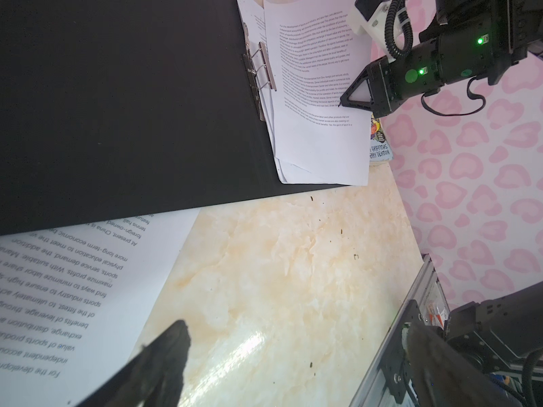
With 0.97 inches more along my pointing direction, would I still be short of the loose sheet at (49, 282)? Write 1 for yes and 0 for no.
1
Can you see if the metal clip at (260, 70) is left of the fingertips? Write 1 for yes and 0 for no.
1
Is the gripper currently to the right of the loose sheet at (49, 282), so that it must move left? Write 1 for yes and 0 for no.
1
How far should the end effector advance along its axis to be level with the metal clip at (260, 70)?
approx. 12.7 inches
need the TCP aimed at the metal clip at (260, 70), camera frame up or down?
up
